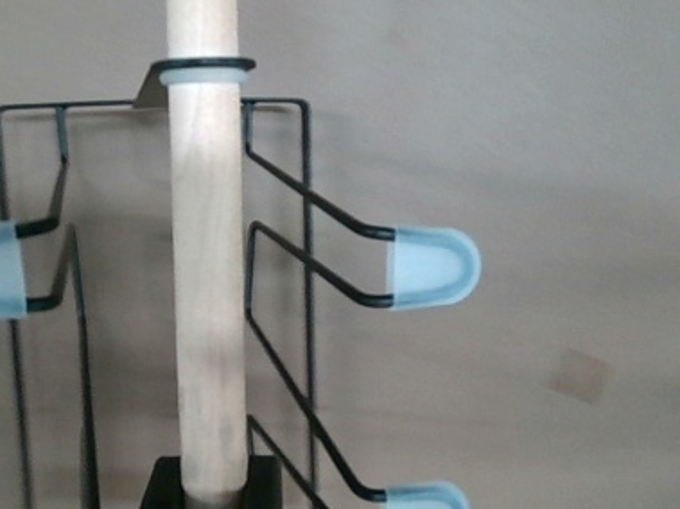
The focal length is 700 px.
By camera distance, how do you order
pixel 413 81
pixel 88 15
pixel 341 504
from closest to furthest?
pixel 88 15 → pixel 413 81 → pixel 341 504

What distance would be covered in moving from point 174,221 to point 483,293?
254mm

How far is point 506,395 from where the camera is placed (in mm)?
375

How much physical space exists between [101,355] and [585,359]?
0.816ft

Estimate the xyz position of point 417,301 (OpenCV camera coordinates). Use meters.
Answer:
(0.017, 0.011, 0.164)

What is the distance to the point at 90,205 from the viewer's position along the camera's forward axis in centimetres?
31.5

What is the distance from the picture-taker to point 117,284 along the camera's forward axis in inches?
12.73

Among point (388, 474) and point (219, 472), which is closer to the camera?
point (219, 472)

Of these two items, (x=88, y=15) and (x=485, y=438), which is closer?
(x=88, y=15)

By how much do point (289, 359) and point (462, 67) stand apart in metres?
0.166

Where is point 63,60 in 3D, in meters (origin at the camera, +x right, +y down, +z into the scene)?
(-0.126, -0.089, 0.302)

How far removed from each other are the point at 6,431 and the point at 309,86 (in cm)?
22.2

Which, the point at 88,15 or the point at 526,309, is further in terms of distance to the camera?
the point at 526,309

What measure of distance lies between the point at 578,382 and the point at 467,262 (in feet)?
0.810

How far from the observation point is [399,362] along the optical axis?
1.181 ft

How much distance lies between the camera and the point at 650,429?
0.396m

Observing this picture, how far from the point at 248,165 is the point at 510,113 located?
132 mm

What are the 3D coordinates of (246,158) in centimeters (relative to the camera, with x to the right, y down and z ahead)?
(-4.5, -4.5, 32.6)

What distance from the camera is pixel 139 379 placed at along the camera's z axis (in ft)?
1.093

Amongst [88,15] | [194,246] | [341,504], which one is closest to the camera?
[194,246]

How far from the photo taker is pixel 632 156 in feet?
1.206

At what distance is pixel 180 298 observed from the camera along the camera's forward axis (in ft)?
0.440

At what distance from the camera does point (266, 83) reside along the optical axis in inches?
12.71
